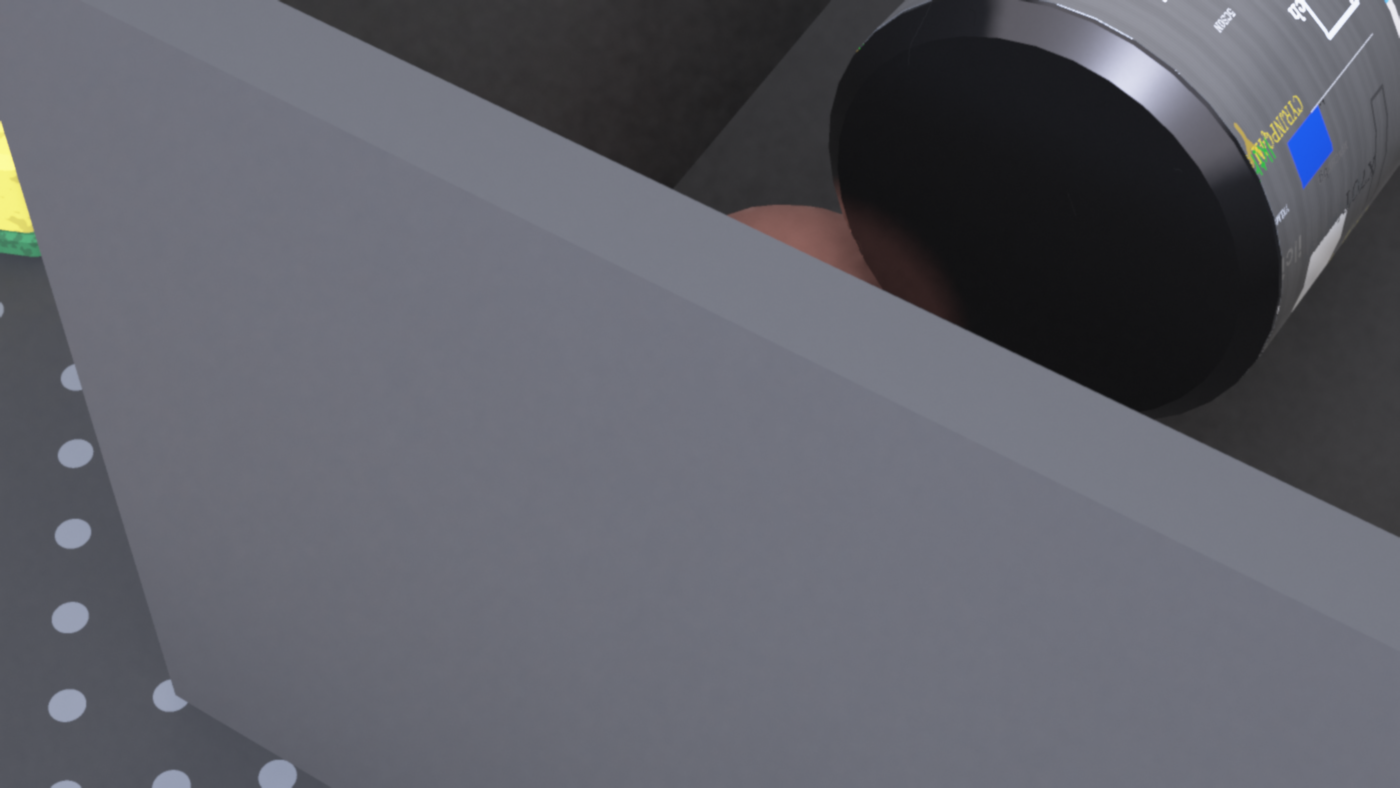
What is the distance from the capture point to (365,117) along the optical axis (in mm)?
274

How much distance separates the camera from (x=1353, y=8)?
37.4cm

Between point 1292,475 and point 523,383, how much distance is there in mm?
204

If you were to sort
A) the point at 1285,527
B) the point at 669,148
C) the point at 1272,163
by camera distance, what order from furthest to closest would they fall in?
the point at 669,148
the point at 1272,163
the point at 1285,527

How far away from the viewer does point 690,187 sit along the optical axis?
0.49 m

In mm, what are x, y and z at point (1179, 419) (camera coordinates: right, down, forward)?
(85, 5, 458)

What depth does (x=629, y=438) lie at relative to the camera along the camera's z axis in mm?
285

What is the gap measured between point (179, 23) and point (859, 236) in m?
0.14

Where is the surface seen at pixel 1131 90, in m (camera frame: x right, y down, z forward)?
(0.059, -0.041, 0.351)

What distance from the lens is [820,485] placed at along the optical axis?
0.886 feet

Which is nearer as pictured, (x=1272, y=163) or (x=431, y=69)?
(x=1272, y=163)

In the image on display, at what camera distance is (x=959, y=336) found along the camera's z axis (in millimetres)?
257

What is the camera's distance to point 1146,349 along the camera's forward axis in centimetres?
37.8

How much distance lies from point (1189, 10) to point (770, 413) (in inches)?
4.84

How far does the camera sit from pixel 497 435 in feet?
0.99

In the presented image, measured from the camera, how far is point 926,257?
1.287 ft

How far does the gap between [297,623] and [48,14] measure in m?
0.12

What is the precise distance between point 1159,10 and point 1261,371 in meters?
0.12

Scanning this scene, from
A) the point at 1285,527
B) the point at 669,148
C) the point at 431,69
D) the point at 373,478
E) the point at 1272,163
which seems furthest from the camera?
the point at 669,148

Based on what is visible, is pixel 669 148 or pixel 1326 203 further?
pixel 669 148

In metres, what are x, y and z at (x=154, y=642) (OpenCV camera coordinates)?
(-0.091, 0.042, 0.432)

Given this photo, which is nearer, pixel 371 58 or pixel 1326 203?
pixel 371 58

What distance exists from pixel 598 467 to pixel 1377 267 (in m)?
0.23
